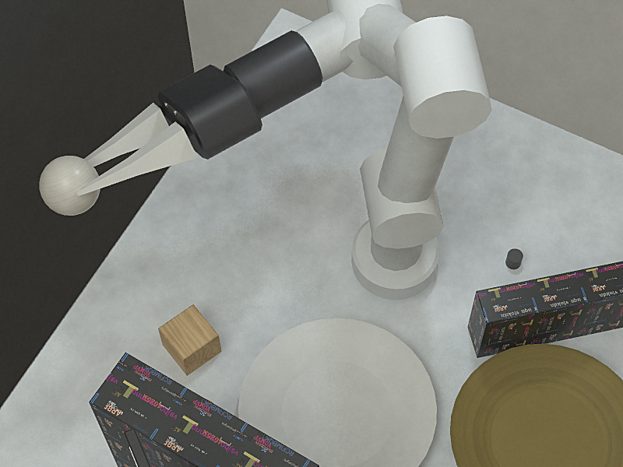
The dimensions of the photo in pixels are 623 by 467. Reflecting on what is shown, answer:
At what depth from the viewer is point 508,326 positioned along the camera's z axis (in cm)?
132.0

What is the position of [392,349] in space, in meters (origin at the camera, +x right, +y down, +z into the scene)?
(0.087, 0.125, 1.368)

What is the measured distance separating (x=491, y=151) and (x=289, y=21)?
1.018 ft

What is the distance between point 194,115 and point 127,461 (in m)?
0.32

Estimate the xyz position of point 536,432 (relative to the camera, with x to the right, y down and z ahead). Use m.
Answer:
(0.237, 0.209, 1.335)

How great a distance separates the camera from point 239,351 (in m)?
1.39

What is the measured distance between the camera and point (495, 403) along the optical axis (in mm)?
1348

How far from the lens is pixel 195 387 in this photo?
136.6 centimetres

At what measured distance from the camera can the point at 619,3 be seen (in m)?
2.51

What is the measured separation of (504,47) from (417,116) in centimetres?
140.8

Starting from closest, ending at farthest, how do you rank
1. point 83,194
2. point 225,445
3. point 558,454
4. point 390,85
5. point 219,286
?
point 225,445 → point 83,194 → point 558,454 → point 219,286 → point 390,85

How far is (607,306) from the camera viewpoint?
133.0 centimetres

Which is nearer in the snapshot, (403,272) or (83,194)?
(83,194)

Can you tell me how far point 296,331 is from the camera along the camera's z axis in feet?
4.51

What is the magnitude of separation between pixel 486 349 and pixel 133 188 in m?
0.70

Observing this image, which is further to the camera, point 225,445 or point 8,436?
point 8,436

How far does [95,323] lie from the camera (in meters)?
1.40
